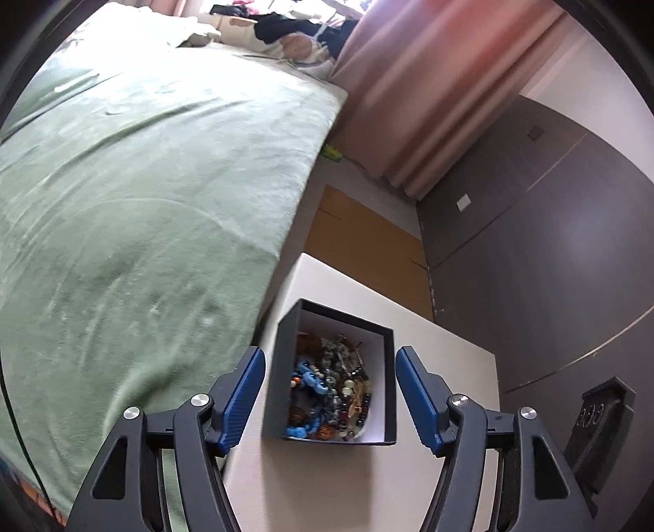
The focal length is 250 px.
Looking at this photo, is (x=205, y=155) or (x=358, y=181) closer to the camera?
(x=205, y=155)

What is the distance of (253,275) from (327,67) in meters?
1.359

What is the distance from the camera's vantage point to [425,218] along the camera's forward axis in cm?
145.6

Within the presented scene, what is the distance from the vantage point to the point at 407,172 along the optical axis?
1394mm

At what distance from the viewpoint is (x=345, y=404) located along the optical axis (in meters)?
0.198

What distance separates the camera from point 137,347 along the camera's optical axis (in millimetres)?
162

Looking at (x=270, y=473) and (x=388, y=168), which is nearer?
(x=270, y=473)

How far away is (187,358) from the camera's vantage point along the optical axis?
18.2 centimetres

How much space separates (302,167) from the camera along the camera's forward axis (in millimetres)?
434

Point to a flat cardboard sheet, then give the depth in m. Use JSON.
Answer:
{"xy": [368, 241], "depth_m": 1.135}

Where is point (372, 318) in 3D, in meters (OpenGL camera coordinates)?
(0.054, -0.043, -0.312)

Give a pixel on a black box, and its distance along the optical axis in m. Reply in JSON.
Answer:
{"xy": [282, 368], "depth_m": 0.183}

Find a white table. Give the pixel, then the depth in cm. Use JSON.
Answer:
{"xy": [450, 368], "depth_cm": 33.9}

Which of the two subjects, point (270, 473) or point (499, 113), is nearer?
point (270, 473)

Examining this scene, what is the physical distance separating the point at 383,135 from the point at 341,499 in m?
1.534

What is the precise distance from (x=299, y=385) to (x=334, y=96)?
113.5cm

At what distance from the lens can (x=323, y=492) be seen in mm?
172

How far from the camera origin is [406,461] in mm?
226

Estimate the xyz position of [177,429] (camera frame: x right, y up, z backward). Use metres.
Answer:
(-0.047, -0.044, -0.057)

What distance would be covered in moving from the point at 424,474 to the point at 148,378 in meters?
0.312

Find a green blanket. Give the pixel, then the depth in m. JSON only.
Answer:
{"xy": [143, 204], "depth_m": 0.226}

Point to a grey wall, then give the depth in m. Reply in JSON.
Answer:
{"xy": [531, 245], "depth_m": 0.703}
